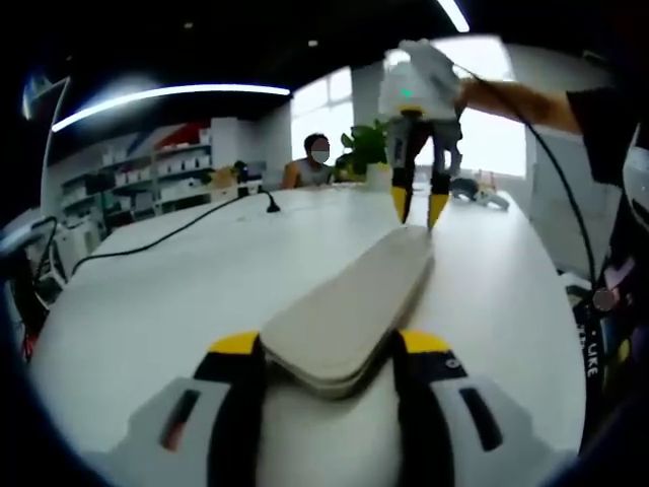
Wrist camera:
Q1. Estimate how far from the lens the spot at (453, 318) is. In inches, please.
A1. 5.0 inches.

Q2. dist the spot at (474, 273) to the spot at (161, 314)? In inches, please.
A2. 11.9 inches.

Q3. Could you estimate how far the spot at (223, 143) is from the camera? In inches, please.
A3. 162.6 inches.

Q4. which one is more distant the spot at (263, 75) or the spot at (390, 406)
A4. The spot at (263, 75).

